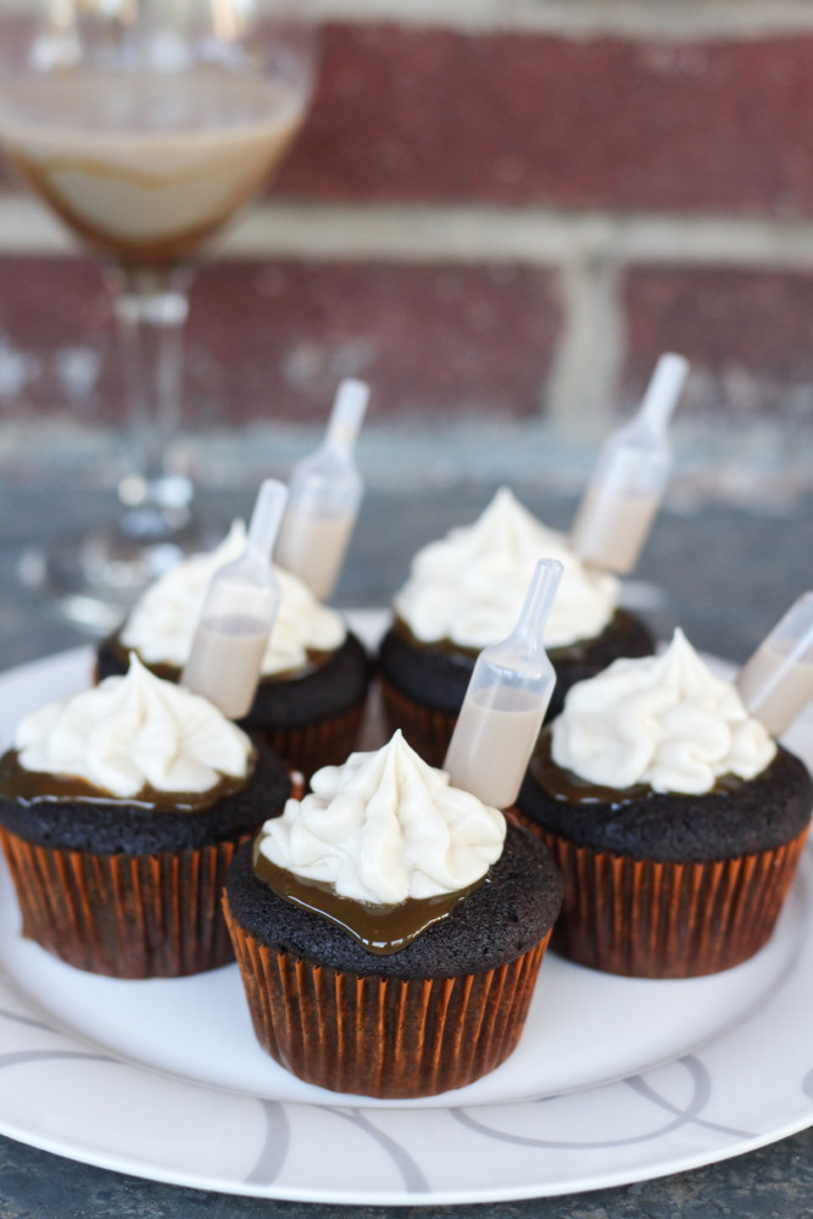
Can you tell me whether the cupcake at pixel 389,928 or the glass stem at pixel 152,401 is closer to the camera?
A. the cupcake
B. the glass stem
A. the cupcake
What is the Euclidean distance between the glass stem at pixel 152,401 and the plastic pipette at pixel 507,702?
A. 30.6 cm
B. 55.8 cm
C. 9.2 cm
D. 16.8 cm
A. 30.6 cm
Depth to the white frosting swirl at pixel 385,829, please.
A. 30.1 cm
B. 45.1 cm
B. 45.1 cm
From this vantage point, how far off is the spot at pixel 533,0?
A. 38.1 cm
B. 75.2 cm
B. 75.2 cm
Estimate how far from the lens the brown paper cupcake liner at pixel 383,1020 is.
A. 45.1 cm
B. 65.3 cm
A. 45.1 cm
